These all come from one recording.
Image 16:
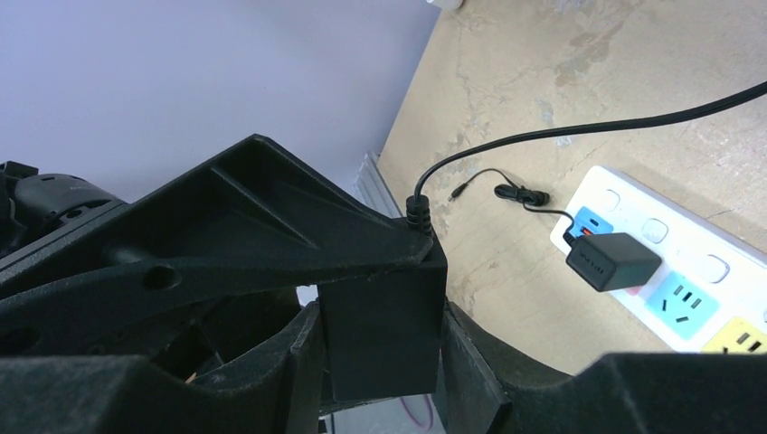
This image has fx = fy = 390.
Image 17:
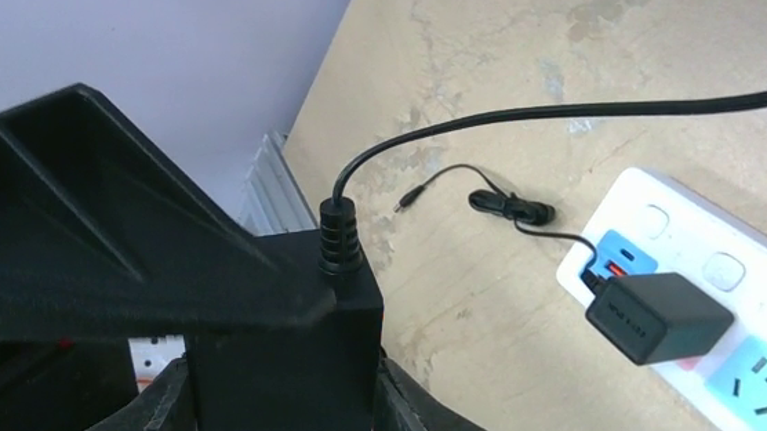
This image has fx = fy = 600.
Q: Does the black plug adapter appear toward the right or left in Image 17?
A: Right
